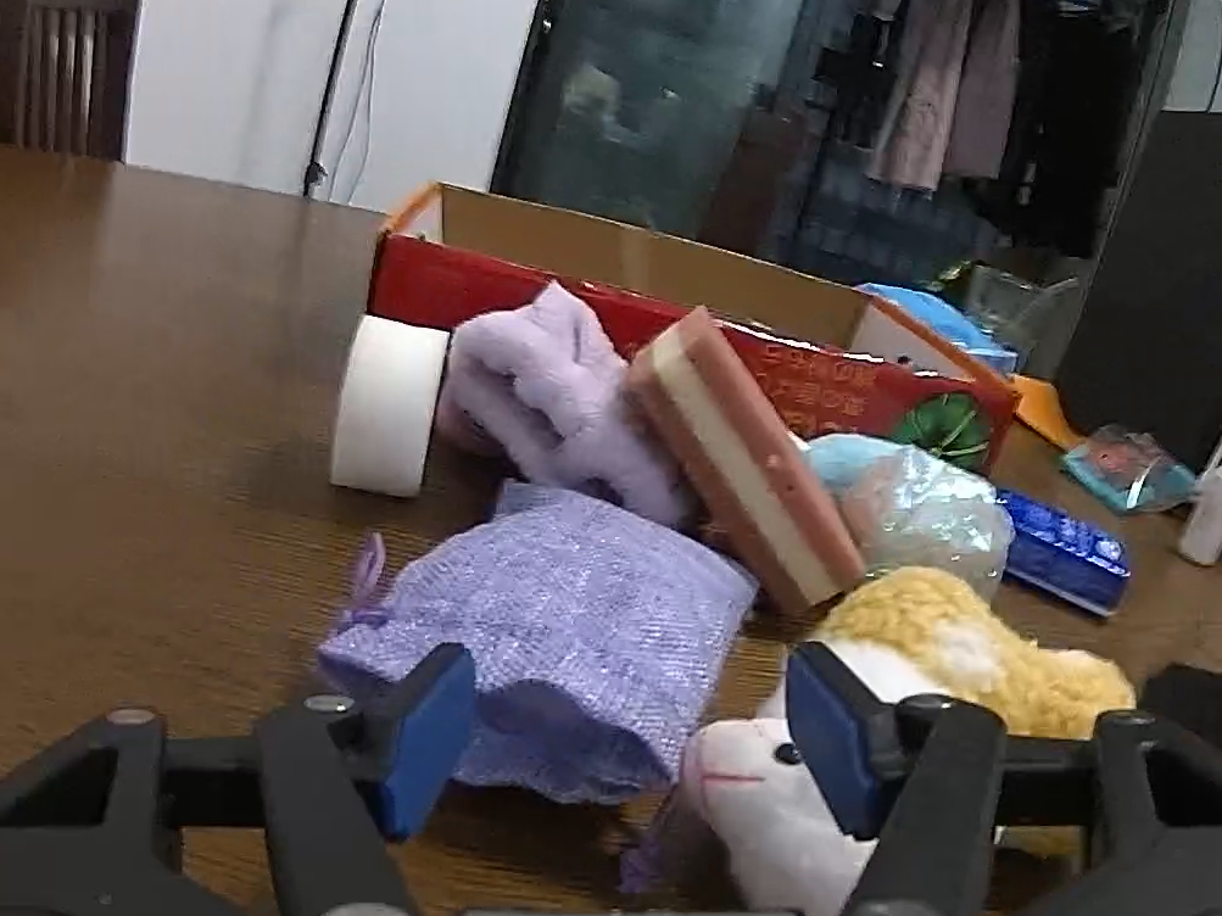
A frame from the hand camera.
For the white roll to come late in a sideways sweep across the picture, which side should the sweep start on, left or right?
right

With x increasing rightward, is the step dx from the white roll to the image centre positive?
yes

